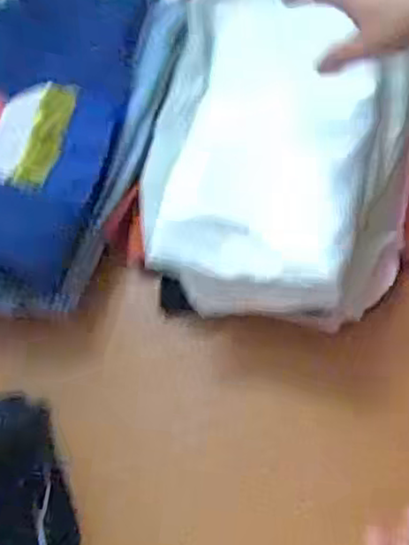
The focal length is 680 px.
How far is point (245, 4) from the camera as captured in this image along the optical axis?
778 mm

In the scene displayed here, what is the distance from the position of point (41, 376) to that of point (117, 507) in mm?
157

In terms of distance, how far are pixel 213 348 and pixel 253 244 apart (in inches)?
5.49

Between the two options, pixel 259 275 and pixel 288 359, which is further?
pixel 288 359

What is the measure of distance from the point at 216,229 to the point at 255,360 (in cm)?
14.9

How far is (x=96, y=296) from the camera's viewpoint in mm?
726

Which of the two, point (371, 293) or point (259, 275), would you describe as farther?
point (371, 293)

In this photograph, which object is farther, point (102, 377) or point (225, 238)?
point (102, 377)

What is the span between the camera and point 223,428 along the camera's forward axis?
0.684 metres

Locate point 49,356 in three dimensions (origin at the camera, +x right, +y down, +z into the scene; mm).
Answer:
(-163, 89, 730)

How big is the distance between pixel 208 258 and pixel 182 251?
2.6cm

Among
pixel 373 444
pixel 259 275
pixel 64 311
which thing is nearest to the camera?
pixel 259 275

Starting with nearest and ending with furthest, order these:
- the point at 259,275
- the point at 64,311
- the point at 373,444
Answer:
the point at 259,275, the point at 373,444, the point at 64,311

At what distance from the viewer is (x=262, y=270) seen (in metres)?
0.596

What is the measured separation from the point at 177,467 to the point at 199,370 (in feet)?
0.329

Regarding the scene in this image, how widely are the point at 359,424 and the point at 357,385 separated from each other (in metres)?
0.039

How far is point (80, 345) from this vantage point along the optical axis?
0.727m

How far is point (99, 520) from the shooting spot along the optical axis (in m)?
0.688

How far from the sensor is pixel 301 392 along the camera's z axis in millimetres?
673

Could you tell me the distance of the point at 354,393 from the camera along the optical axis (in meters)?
0.667

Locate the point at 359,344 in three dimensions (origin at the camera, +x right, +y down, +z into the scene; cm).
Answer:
(15.5, 7.3, 67.1)

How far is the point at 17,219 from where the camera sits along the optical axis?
72.6 centimetres

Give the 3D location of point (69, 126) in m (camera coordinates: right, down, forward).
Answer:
(-0.141, -0.153, 0.736)
